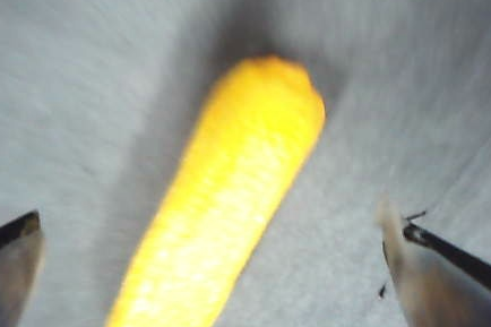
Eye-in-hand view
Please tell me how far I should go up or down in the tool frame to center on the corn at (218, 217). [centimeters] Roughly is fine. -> down by 2 centimeters
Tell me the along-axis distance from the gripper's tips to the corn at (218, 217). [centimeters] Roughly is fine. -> 4 centimeters
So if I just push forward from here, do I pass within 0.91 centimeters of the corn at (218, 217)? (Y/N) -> N
